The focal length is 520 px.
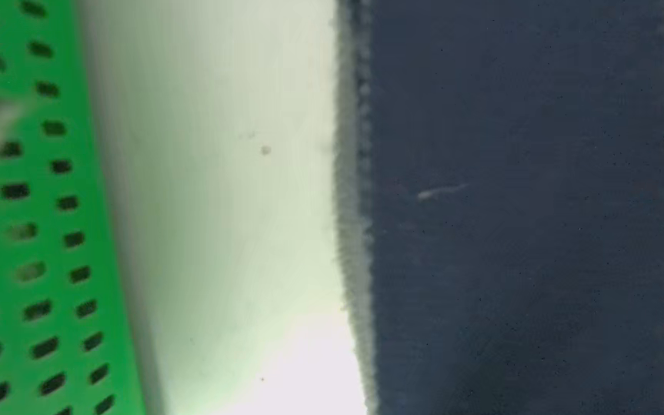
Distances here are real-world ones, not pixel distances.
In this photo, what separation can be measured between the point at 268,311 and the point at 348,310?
0.071ft

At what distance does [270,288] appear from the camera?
0.131 m

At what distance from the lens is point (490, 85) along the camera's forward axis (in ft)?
0.304

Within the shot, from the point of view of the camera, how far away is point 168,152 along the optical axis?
0.136 m

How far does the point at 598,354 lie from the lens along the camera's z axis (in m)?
0.090

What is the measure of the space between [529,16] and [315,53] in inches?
1.87

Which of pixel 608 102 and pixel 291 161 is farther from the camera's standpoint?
pixel 291 161

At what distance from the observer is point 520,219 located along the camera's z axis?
0.305 ft

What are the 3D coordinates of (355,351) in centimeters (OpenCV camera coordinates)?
(0.7, 3.1, 12.0)

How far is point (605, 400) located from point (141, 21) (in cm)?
12.6

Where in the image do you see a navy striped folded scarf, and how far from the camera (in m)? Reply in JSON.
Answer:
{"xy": [516, 66], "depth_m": 0.090}

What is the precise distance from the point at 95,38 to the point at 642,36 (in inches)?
4.74

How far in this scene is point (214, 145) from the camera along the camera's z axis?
131mm

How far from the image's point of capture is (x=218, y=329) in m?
0.139

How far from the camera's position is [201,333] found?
0.141m

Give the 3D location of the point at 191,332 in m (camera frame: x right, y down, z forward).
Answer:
(-0.033, 0.029, 0.142)

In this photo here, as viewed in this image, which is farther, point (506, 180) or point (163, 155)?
point (163, 155)
